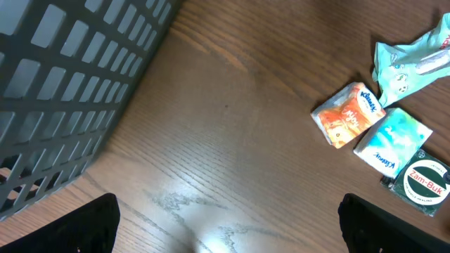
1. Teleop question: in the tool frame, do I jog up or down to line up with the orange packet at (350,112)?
Down
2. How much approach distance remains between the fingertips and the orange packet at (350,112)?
0.182 m
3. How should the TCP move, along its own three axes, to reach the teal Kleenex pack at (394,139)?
0.203 m to the right / 0.061 m down / 0.168 m forward
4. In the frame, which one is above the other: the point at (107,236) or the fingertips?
The fingertips
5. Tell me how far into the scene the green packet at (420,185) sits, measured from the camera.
0.277 m
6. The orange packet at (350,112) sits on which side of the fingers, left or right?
Right
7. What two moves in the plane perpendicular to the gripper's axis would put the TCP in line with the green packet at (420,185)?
0.239 m to the right / 0.114 m down
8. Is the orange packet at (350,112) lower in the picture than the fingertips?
No
